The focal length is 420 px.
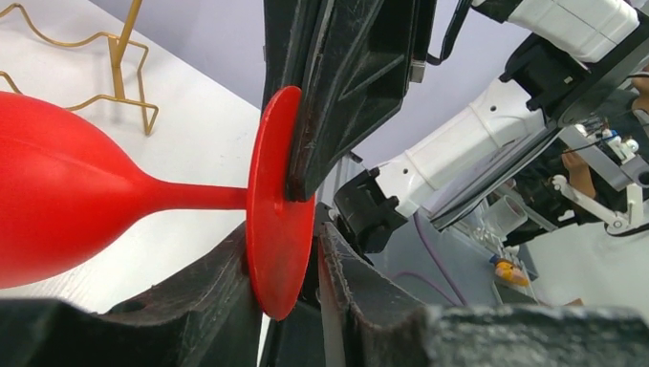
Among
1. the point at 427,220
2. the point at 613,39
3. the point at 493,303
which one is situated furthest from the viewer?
the point at 427,220

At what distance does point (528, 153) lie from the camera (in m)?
0.78

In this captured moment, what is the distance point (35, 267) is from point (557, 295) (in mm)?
2894

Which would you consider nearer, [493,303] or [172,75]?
[172,75]

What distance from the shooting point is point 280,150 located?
13.0 centimetres

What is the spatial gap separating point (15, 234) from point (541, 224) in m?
1.54

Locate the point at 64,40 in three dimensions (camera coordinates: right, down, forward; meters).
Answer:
(-0.379, -0.209, 0.579)

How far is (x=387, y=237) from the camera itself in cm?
53.2

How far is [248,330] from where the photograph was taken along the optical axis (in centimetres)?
11.5

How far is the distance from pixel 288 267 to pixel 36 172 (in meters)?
0.08

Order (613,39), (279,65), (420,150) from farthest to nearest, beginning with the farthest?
(420,150) → (613,39) → (279,65)

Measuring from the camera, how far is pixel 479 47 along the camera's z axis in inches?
27.74

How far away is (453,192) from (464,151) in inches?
15.85

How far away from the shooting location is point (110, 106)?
0.55 metres

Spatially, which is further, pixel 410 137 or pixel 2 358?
pixel 410 137

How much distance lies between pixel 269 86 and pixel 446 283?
68.9 cm

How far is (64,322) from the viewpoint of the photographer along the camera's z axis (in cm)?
3.6

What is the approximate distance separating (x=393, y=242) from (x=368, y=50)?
0.60 m

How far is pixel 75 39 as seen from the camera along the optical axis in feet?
1.96

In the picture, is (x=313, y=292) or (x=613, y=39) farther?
(x=313, y=292)

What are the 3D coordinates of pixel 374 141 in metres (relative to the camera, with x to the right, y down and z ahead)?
(0.098, -0.083, 0.828)

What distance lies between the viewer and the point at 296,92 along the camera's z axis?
13.8 cm

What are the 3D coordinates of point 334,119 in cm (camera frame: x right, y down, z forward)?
(0.3, -2.3, 14.7)
